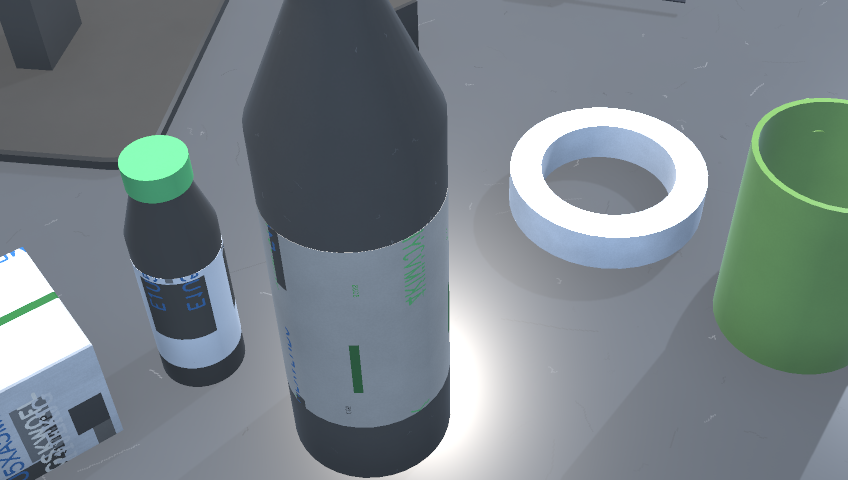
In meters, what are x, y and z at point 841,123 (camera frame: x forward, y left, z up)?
(0.535, -0.202, 0.056)

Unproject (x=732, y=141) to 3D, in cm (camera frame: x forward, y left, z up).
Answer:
(67.9, -18.9, 6.0)

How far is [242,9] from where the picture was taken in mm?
793

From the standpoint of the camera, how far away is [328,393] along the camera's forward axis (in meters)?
0.47

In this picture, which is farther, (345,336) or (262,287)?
(262,287)

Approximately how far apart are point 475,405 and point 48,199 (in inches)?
11.48

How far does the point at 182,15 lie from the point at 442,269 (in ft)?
1.33

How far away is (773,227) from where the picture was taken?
0.50 meters

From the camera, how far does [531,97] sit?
71.4 cm

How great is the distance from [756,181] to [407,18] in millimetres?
300

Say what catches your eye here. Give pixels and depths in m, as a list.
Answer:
- mug (790,242): 0.498 m

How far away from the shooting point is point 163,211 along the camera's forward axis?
0.48m

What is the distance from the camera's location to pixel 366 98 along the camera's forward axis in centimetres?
37.4

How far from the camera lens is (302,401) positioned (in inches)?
19.44

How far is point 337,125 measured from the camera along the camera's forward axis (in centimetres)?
37.6

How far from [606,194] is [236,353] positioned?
9.30 inches

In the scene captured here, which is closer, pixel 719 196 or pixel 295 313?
pixel 295 313

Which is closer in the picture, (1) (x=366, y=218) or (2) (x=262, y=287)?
(1) (x=366, y=218)
